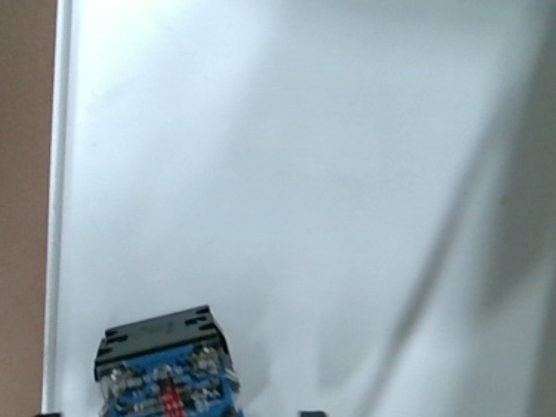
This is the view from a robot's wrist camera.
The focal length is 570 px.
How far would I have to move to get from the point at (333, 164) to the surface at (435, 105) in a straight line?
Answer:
4 centimeters
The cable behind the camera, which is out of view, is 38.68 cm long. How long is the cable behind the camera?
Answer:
The cable is 38.68 cm long.
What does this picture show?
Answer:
It shows a small electronic device with a blue circuit board and a black plastic part on a plain pale surface.
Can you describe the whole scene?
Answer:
A pale, mostly empty surface fills most of the view, with soft shadows on the right and a brown strip along the left edge. Near the bottom left sits a blue circuit board with a black plastic part and a small red area. Small dark tips poke in at the bottom edge.
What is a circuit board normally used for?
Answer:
It is used to hold and connect electronic components.
